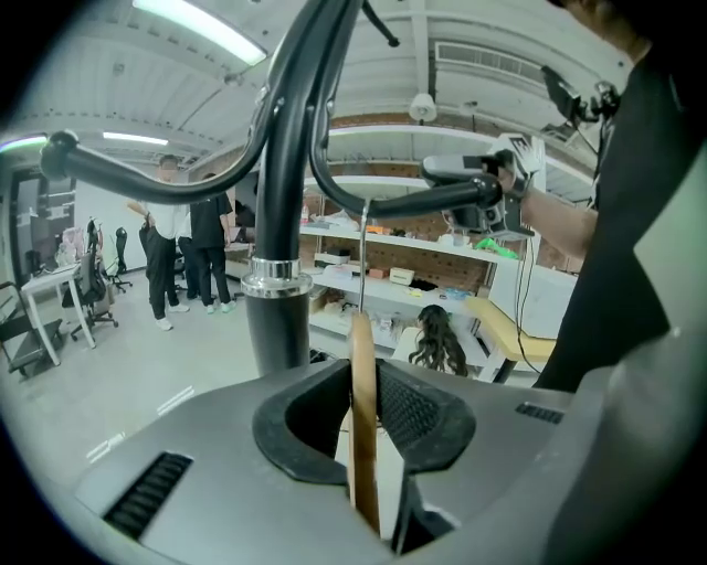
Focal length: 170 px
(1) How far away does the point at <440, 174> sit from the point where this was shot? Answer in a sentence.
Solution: The depth is 18.7 centimeters.
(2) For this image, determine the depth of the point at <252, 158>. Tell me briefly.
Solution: 7.6 centimeters from the camera.
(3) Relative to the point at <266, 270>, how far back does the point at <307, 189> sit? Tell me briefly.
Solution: Approximately 138.0 centimeters.
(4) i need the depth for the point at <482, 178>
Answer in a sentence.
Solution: Its depth is about 16.9 centimeters.
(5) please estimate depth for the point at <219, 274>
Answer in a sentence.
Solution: I'd say 159.5 centimeters.
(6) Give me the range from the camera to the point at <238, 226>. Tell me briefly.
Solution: About 208.4 centimeters from the camera.
